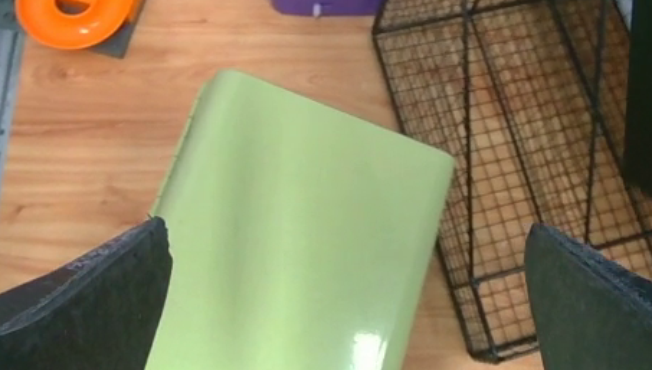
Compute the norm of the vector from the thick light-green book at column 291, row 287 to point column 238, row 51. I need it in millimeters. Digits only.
301
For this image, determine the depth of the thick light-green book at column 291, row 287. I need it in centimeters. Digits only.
32.8
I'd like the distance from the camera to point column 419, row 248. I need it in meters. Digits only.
0.345
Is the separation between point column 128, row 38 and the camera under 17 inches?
no
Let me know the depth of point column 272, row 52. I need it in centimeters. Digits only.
56.7
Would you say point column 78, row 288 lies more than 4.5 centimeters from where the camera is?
yes
